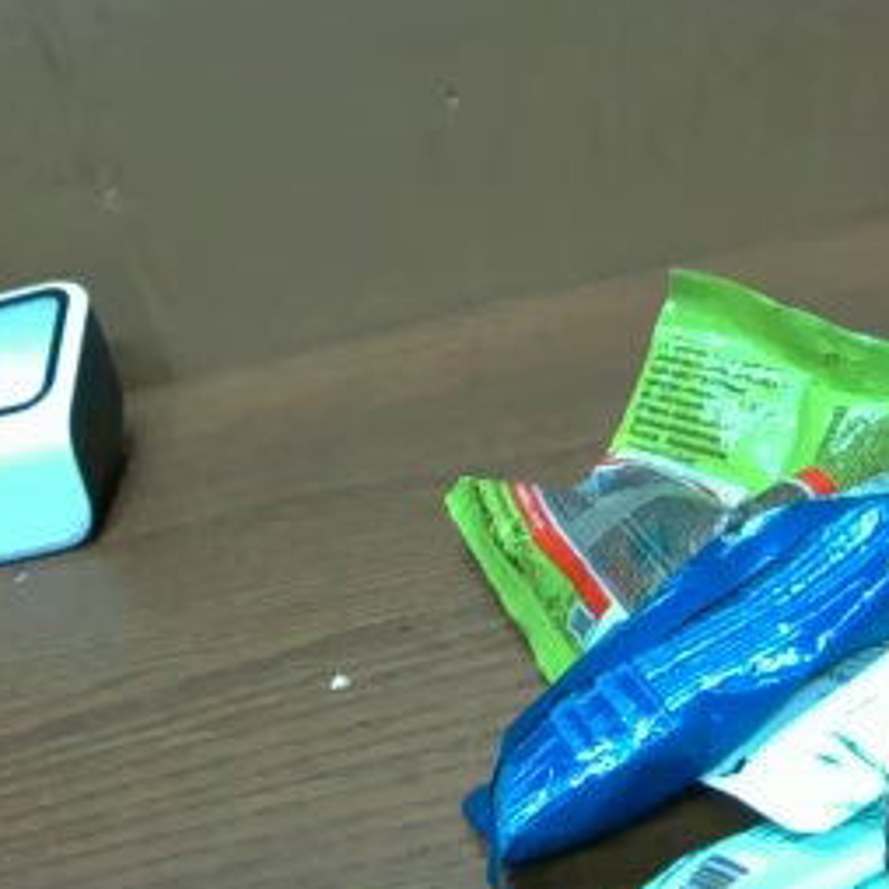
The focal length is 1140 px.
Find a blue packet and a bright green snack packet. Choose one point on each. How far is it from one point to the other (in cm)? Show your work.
Blue packet: pixel (803, 593), depth ~ 28.7 cm
Bright green snack packet: pixel (785, 404), depth ~ 38.5 cm
Offset across the image ~ 5.6 cm
Depth offset = 38.5 - 28.7 = 9.8 cm
Straight-line distance = sqrt(offset across the image**2 + depth offset**2) = sqrt(5.6**2 + 9.8**2) = 11.3 cm
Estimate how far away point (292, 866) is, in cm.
32.4
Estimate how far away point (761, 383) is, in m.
0.392
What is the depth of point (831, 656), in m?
0.279
